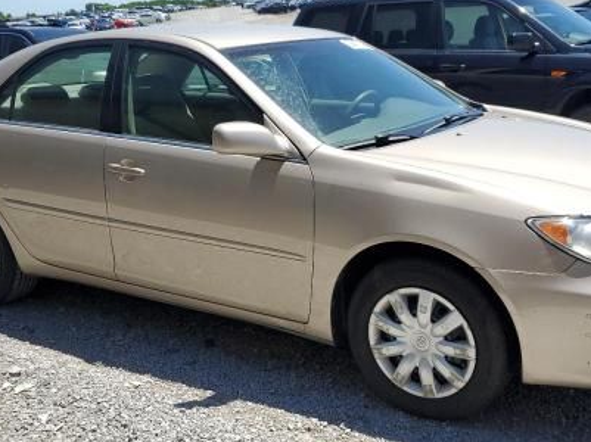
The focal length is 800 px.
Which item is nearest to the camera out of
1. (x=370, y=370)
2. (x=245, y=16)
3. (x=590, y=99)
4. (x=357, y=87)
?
(x=370, y=370)

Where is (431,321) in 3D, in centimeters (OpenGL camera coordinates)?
(55, -41, -321)

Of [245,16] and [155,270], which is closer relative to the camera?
[155,270]

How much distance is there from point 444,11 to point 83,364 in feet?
18.3

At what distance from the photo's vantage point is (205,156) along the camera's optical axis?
12.3ft

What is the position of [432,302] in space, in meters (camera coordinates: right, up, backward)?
(0.55, -0.33, -3.18)

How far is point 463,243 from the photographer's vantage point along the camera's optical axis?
9.99ft

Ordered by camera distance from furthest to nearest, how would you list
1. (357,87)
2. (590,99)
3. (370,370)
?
1. (590,99)
2. (357,87)
3. (370,370)

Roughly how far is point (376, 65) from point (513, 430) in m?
2.18

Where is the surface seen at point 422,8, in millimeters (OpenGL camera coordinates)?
(1314, 2207, -8176)

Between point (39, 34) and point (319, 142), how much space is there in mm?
10237

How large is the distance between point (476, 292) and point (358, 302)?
53 cm

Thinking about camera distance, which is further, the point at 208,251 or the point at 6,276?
the point at 6,276

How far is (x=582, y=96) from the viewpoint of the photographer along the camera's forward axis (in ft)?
24.4

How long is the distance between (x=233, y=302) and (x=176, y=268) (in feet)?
1.20

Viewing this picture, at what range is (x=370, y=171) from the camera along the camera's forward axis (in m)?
3.31

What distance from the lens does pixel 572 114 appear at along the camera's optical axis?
745 centimetres

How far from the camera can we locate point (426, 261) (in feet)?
10.4

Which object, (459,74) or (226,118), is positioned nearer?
(226,118)

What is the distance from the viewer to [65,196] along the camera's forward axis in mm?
4285

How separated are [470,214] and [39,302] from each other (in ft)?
9.90

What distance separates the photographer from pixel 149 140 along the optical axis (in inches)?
158

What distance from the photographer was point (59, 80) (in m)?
4.53
